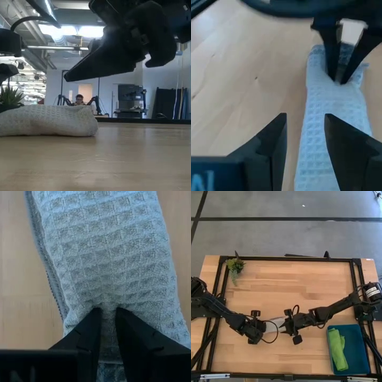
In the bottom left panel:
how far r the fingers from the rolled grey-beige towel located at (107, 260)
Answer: Approx. 0.038 meters
